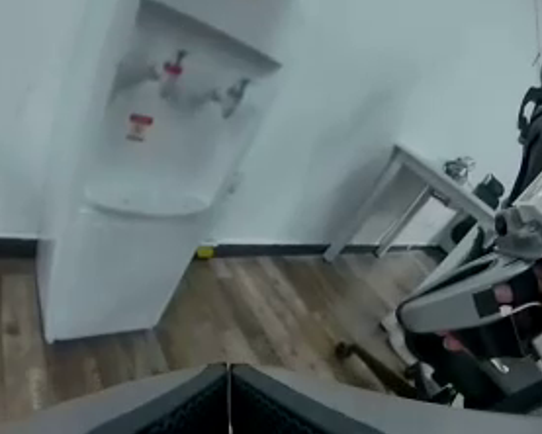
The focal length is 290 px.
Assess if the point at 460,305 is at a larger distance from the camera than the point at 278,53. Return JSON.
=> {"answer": false}
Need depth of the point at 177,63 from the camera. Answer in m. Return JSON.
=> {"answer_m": 0.355}
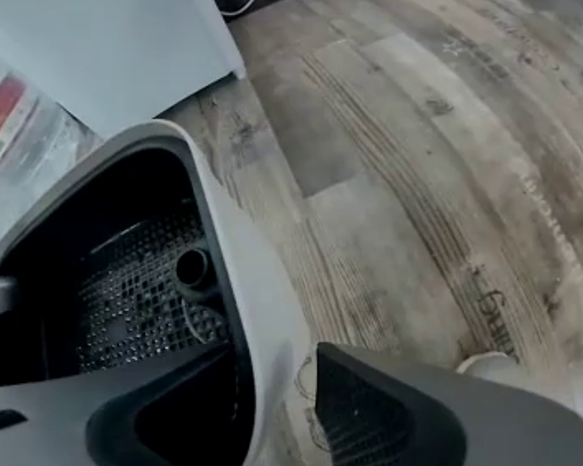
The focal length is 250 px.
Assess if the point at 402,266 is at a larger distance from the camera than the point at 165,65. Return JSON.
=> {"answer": false}
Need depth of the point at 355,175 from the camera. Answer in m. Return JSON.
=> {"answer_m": 0.291}
